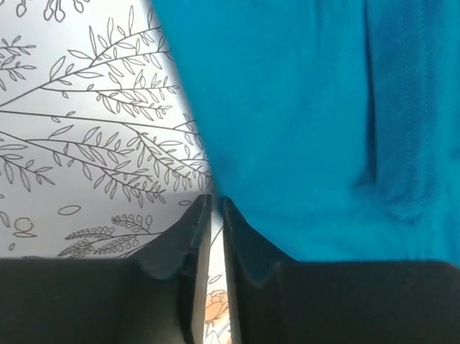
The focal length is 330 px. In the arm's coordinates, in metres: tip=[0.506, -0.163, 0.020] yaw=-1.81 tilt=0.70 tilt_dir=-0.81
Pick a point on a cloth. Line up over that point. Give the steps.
Cloth: pixel (337, 75)
Spot straight below the gripper: (211, 201)
Error right in the image ≈ 0.062 m
Error up in the image ≈ 0.055 m
Image right, in the arm's axes = (cos(yaw), sin(yaw)) = (cos(-1.81), sin(-1.81)) = (-0.237, -0.972)
Image up, in the arm's axes = (-sin(yaw), cos(yaw)) = (0.972, -0.237)
Move = error right × image right + error up × image up = 0.062 × (-0.237, -0.972) + 0.055 × (0.972, -0.237) = (0.039, -0.073) m
New position = tip + move = (0.506, -0.163) + (0.039, -0.073) = (0.545, -0.236) m
Distance to move = √(0.039² + (-0.073)²) = 0.083 m
Already lined up (within 0.02 m)? 0.083 ≥ 0.02, so no
